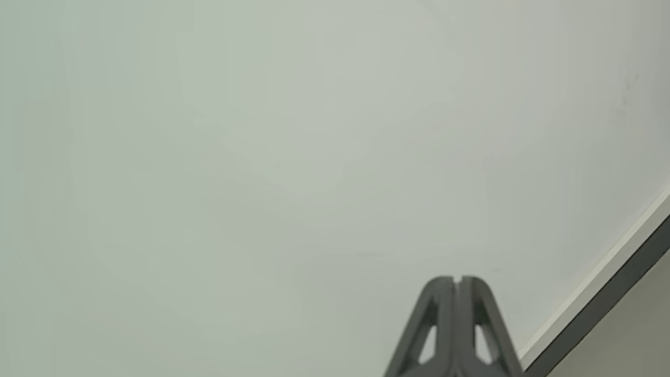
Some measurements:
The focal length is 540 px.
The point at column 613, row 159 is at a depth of 644 mm.
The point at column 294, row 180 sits 717 mm from the camera.
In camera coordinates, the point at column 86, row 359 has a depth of 891 mm.
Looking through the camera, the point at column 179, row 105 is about 697 mm away.
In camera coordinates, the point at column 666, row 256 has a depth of 690 mm.
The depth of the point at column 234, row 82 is 675 mm.
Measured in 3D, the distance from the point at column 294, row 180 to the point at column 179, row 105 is 153 mm.
